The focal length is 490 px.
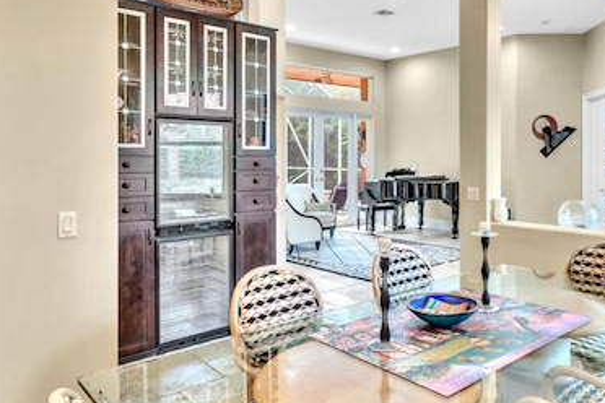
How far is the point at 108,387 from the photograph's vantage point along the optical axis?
1773 mm

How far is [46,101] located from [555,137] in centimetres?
744

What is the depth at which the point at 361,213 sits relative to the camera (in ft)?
36.1

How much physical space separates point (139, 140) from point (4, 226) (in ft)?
3.60

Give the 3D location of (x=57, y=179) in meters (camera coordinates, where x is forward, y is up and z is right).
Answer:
(2.35, 0.11, -1.04)

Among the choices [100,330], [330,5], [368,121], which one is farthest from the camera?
[368,121]

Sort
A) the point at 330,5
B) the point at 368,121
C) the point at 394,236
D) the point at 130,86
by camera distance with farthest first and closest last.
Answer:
the point at 368,121 → the point at 394,236 → the point at 330,5 → the point at 130,86

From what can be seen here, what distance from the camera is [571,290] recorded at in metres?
2.50

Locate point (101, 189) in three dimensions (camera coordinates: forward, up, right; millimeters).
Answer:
(2470, 66, -908)

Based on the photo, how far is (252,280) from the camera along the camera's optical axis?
2.25 meters

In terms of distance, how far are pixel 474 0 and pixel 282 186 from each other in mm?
2454

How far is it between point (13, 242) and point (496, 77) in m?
3.30

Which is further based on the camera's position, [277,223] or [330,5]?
[330,5]

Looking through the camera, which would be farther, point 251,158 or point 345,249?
point 345,249

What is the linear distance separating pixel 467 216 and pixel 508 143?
4.66 metres

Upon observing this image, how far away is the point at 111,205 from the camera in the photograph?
2518 mm

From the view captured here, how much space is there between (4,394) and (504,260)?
10.5ft

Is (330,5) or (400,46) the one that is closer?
(330,5)

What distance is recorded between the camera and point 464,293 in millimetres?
2349

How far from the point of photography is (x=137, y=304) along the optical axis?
3.20 m

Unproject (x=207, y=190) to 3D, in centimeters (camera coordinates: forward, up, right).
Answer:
(358, 8, -63)

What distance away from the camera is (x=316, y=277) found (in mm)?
5880

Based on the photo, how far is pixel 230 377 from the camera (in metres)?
1.93
